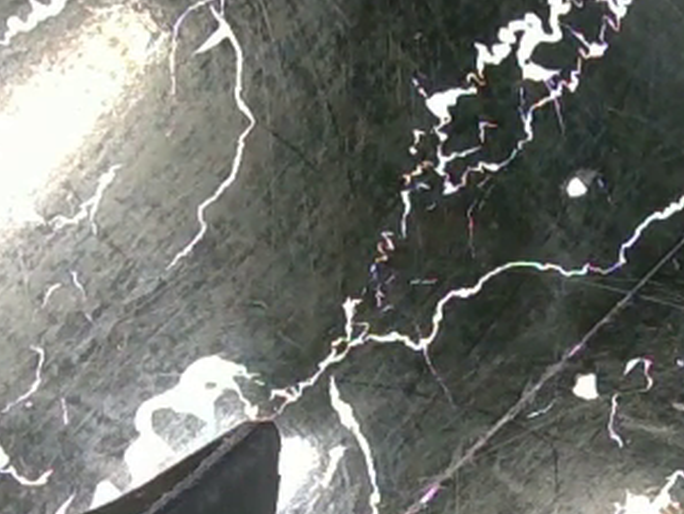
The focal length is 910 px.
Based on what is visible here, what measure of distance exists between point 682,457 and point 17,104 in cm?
17.7

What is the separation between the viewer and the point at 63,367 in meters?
0.222

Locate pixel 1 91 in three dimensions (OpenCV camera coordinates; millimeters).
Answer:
(-73, -36, 217)

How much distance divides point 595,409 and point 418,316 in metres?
0.050

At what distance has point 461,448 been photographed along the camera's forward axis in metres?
0.219

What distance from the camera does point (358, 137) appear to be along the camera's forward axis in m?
0.214

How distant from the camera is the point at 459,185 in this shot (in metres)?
0.213

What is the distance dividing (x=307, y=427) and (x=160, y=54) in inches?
3.60

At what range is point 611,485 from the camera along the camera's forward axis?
8.56 inches

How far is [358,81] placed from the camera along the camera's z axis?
213 millimetres

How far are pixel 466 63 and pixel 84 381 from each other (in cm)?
11.6

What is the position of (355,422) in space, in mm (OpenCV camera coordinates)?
(4, 40, 220)

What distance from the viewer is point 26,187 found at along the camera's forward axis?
219mm

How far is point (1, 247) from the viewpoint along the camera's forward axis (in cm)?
22.1

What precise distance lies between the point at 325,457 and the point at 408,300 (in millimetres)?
43

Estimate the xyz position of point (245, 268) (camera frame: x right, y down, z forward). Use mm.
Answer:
(-22, 3, 218)

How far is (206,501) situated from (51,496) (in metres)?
0.122

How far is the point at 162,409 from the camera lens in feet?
0.728
